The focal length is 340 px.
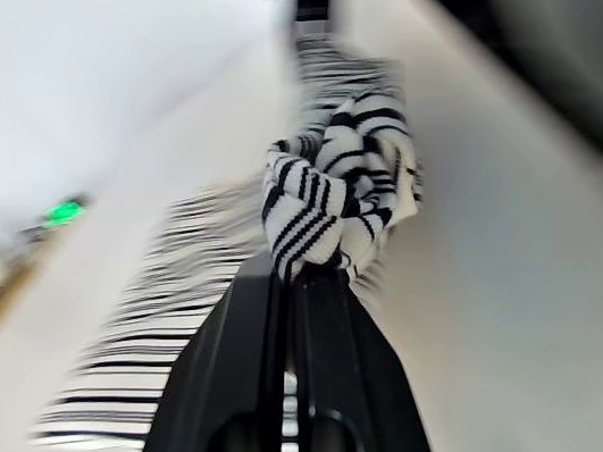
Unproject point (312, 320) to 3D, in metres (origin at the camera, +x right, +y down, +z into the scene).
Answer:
(0.002, 0.018, 0.064)

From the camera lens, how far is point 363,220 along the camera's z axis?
90mm

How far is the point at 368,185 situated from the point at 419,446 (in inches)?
2.78

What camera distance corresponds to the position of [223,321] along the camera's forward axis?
2.51 inches

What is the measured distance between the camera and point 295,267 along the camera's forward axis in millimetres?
74

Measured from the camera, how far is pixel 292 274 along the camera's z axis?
0.074 meters

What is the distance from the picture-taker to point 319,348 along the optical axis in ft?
0.197

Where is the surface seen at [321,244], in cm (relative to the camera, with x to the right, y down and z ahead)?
(0.4, 0.4, 7.5)

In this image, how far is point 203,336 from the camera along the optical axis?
0.207ft

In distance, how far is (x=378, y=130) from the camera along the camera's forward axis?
0.122 metres

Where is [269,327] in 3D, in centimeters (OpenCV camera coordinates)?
(-0.6, 1.9, 6.3)

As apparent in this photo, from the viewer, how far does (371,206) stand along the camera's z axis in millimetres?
98

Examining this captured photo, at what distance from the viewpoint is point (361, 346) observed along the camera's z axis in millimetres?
61
